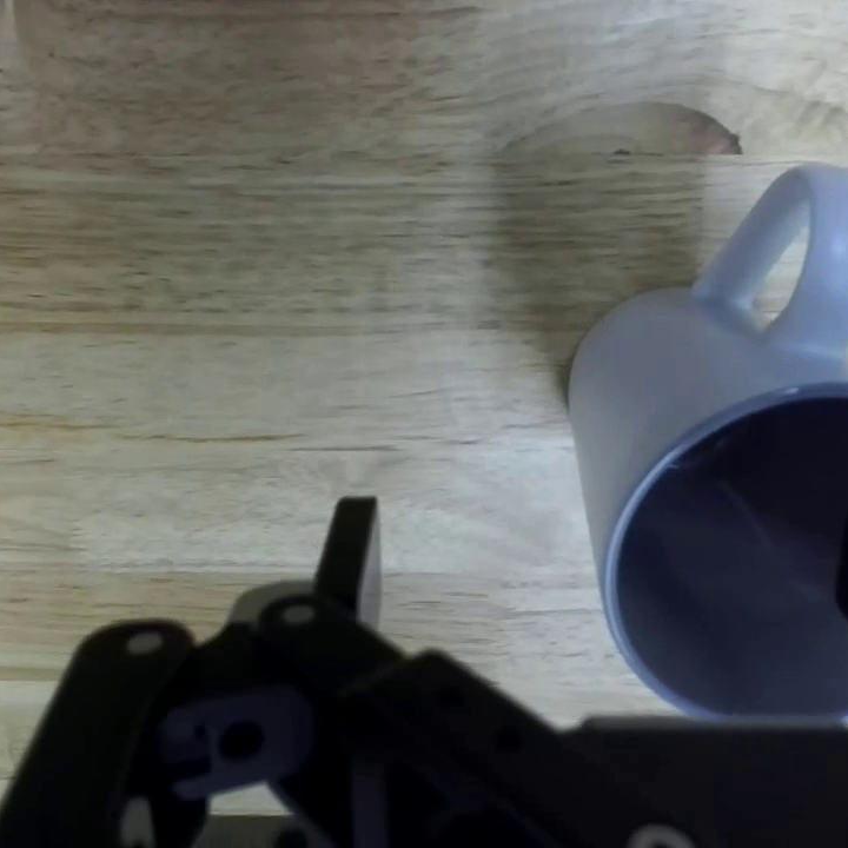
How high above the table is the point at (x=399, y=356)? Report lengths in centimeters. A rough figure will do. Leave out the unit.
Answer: 0
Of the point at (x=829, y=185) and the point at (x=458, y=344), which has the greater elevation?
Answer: point at (x=829, y=185)
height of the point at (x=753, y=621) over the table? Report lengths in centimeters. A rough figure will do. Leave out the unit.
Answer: 9
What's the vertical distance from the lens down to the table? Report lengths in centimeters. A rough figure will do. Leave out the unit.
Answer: 29
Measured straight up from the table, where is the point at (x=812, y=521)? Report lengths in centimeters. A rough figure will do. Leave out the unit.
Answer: 6
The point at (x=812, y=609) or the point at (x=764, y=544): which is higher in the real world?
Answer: point at (x=812, y=609)
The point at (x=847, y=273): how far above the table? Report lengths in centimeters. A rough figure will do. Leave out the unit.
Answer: 11
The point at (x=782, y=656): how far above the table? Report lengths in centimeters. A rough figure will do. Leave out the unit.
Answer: 11
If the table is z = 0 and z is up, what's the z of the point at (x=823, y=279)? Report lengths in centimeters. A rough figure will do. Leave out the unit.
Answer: 11
